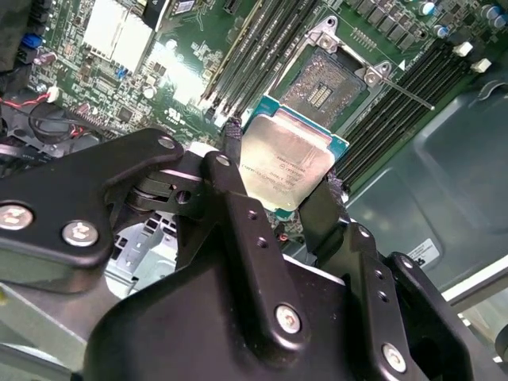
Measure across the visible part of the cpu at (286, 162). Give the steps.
True span ≈ 4.1 cm
Endpoints: (242, 136), (318, 181)
Span in pixels = √((318 − 242)² + (181 − 136)²) = 88 px
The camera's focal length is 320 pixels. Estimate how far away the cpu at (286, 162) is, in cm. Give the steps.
Distance from the camera = focal length × true span / span in pixels = 320 × 4.1 / 88 = 14.9 cm
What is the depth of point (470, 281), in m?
0.16
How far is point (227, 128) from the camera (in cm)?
13.7
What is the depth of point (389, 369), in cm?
6.3
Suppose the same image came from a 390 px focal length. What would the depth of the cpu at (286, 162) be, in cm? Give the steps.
Distance from the camera = focal length × true span / span in pixels = 390 × 4.1 / 88 = 18.2 cm
